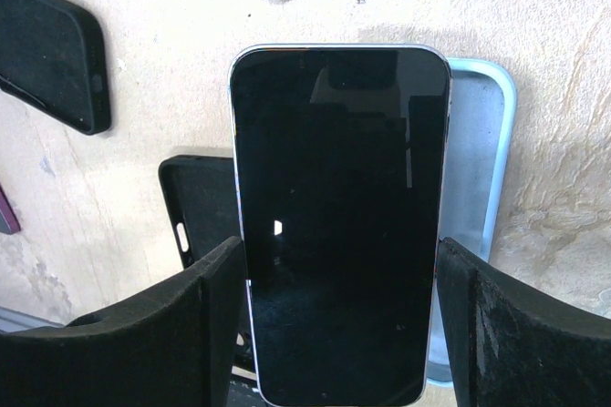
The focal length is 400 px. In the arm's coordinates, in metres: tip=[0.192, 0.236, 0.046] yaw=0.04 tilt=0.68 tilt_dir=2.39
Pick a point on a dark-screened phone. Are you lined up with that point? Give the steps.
Dark-screened phone: at (339, 209)
Where the gripper would land if lowered vertically: (342, 246)
Gap right in the picture ≈ 0.002 m
Gap up in the picture ≈ 0.018 m
Picture right, in the arm's axes = (cos(yaw), sin(yaw)) = (cos(0.04), sin(0.04)) = (0.999, 0.040)
Picture up, in the arm's axes = (-sin(yaw), cos(yaw)) = (-0.040, 0.999)
Move = gap right × picture right + gap up × picture up = 0.002 × (0.999, 0.040) + 0.018 × (-0.040, 0.999) = (0.001, 0.018) m
New position = tip + move = (0.192, 0.236) + (0.001, 0.018) = (0.193, 0.254) m
Length of the move = √(0.001² + 0.018²) = 0.018 m
Lined up (within 0.02 m)? 0.018 < 0.02, so yes
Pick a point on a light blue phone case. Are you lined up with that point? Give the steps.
Light blue phone case: at (479, 163)
Where the gripper would land if lowered vertically: (342, 246)
Gap right in the picture ≈ 0.039 m
Gap up in the picture ≈ 0.029 m
Picture right, in the arm's axes = (cos(yaw), sin(yaw)) = (cos(0.04), sin(0.04)) = (0.999, 0.040)
Picture up, in the arm's axes = (-sin(yaw), cos(yaw)) = (-0.040, 0.999)
Move = gap right × picture right + gap up × picture up = 0.039 × (0.999, 0.040) + 0.029 × (-0.040, 0.999) = (0.038, 0.031) m
New position = tip + move = (0.192, 0.236) + (0.038, 0.031) = (0.230, 0.267) m
Length of the move = √(0.038² + 0.031²) = 0.049 m
Lined up (within 0.02 m)? 0.049 ≥ 0.02, so no
